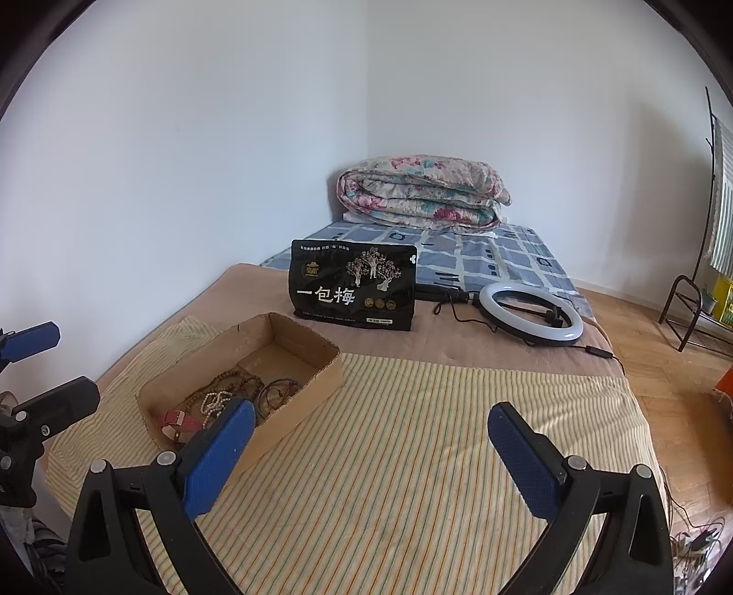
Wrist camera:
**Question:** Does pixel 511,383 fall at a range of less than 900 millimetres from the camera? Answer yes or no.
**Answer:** Yes.

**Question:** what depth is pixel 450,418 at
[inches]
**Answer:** That's 13.3 inches.

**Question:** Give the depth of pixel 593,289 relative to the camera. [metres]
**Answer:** Somewhere near 1.414 metres.

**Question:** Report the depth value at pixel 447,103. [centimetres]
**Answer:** Its depth is about 118.3 centimetres.

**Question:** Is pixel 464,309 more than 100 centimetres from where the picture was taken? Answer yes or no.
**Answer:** No.

